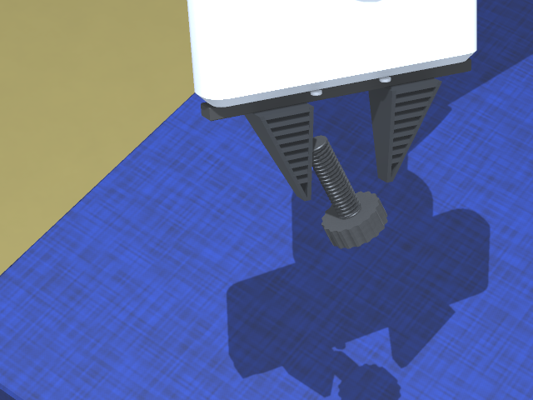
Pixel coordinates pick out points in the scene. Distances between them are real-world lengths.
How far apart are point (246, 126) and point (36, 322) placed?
7.89 inches

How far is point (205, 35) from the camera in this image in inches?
20.90

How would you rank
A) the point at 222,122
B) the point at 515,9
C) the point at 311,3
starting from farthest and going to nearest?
the point at 515,9
the point at 222,122
the point at 311,3

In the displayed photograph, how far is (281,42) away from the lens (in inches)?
21.34

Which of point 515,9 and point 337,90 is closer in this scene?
point 337,90

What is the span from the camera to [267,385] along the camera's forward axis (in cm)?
75.2

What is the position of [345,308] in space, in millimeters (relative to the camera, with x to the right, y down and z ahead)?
(47, 65, 785)

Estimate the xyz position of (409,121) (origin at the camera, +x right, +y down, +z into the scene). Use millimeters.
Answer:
(64, -35, 588)

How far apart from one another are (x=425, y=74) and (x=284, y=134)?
7.5 cm

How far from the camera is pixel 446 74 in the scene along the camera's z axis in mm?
592

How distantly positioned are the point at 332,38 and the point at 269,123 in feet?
0.147

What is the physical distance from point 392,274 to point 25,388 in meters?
0.230

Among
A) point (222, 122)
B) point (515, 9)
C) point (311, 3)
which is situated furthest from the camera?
point (515, 9)

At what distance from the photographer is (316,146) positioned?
0.575 meters

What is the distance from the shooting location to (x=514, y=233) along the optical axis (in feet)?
2.690

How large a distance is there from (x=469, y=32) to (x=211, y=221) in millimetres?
290

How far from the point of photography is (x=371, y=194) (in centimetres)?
60.0

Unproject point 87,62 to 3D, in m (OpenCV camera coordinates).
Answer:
(-0.282, -0.217, 2.062)

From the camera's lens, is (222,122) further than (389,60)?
Yes

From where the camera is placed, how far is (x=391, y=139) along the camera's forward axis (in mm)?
586

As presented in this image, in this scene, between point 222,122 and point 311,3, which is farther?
point 222,122

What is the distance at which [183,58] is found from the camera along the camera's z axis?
206.5cm

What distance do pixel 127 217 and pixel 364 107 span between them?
181mm
